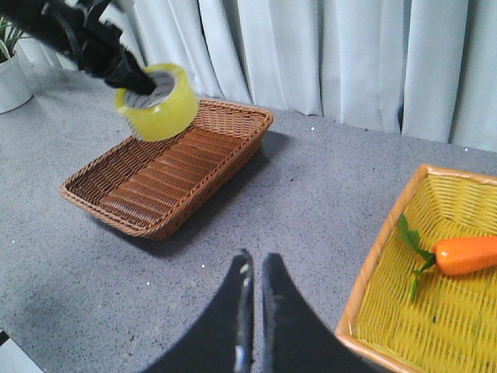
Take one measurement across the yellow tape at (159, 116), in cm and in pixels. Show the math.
Real size ≈ 10.0 cm
Edges: (129, 123), (188, 82)
Size in the image = sqrt((188 - 129)^2 + (123 - 82)^2) = 72 px
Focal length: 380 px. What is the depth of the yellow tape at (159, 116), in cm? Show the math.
Depth = focal length * real size / size in the image = 380 * 10.0 / 72 = 52.8 cm
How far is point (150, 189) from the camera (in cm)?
68.3
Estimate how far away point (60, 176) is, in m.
0.793
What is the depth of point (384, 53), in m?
0.604
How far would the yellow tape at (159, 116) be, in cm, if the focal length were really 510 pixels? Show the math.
Depth = focal length * real size / size in the image = 510 * 10.0 / 72 = 70.8 cm
